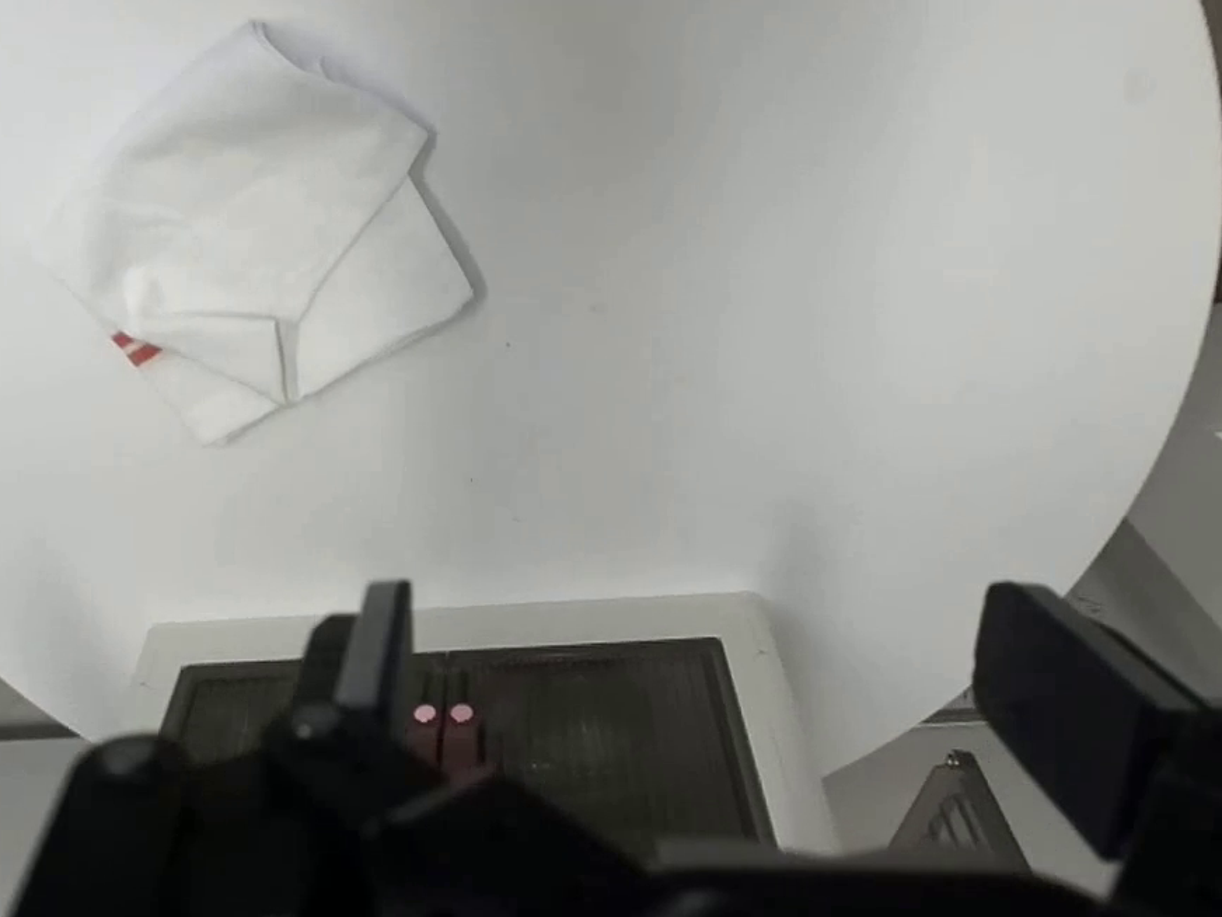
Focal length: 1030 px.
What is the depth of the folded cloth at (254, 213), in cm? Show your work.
Real size ≈ 20.4 cm
Opposite edges: (157, 95), (373, 359)
Apparent size = √((373 - 157)² + (359 - 95)²) = 341 px
Distance from the camera = focal length × real size / apparent size = 1030 × 20.4 / 341 = 61.6 cm
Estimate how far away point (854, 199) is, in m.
0.632
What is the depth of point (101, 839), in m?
0.097
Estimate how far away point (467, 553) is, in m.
0.795
